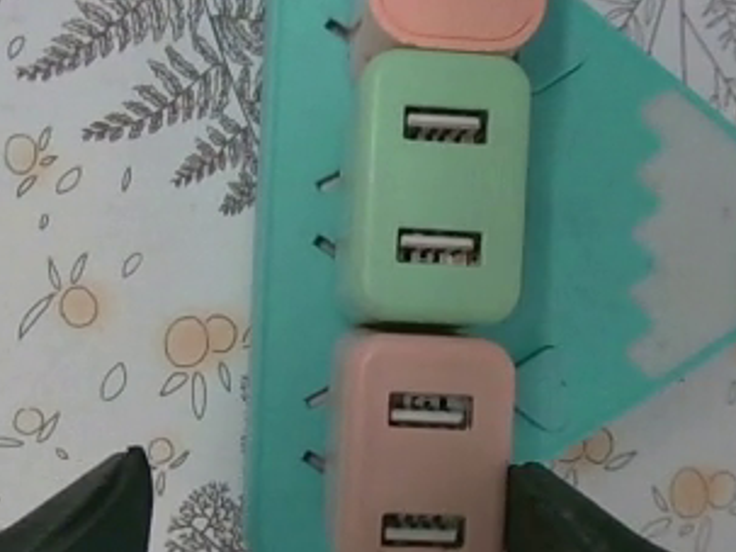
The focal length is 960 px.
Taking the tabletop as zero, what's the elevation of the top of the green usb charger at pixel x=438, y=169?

It reaches 3.0 inches.

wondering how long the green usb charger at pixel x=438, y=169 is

Roughly 1.6 inches at its longest.

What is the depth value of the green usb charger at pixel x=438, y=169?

Close to 5.7 inches.

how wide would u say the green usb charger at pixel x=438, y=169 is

I'd say 1.1 inches.

